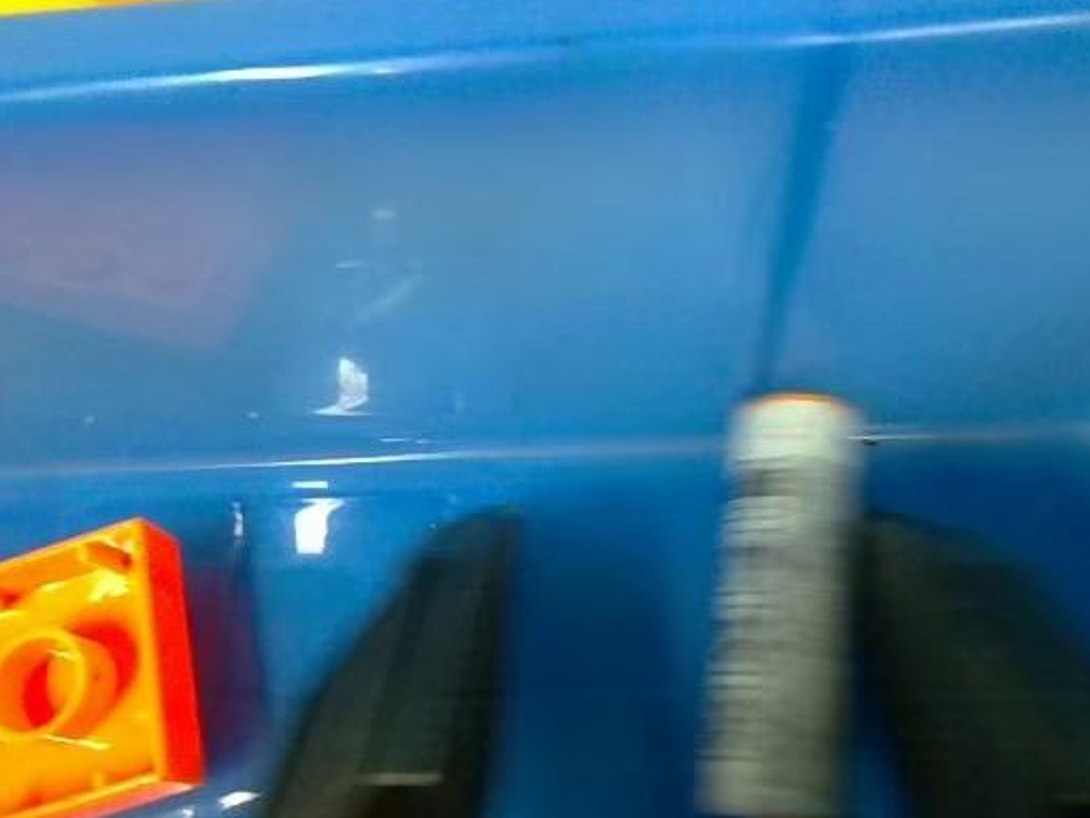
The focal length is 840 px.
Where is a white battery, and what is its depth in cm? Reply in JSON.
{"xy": [782, 644], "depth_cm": 9.1}
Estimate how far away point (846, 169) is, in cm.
7.4
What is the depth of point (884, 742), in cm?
8.9
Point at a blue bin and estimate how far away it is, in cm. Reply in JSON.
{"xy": [565, 260], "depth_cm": 8.4}
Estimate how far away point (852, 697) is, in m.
0.09
